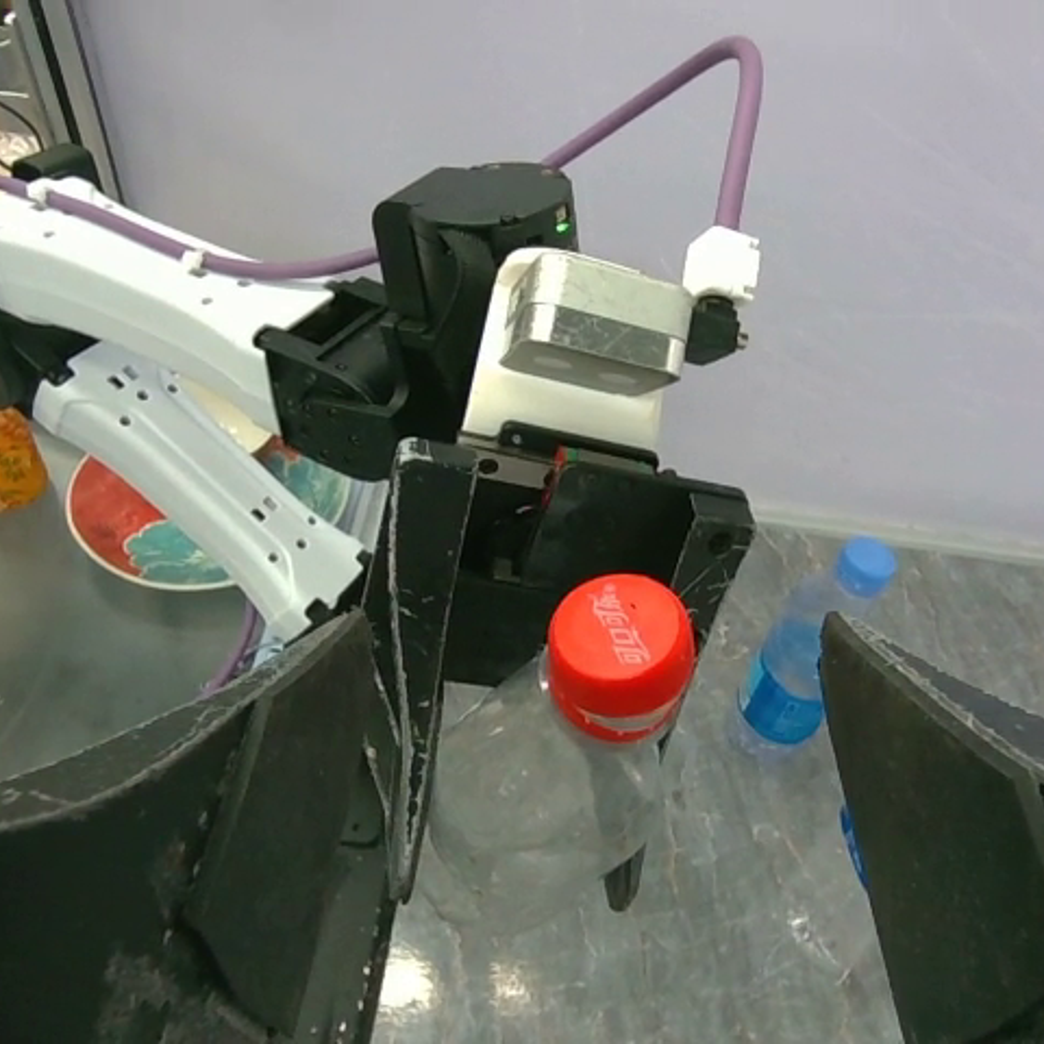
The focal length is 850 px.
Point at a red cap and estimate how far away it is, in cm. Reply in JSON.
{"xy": [618, 631], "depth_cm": 17.0}
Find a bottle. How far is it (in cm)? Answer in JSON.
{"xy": [547, 788], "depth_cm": 20.1}
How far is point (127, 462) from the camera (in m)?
0.47
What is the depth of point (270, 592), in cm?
49.2
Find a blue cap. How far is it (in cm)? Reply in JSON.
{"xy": [864, 566], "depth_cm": 49.7}
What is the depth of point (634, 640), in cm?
16.8
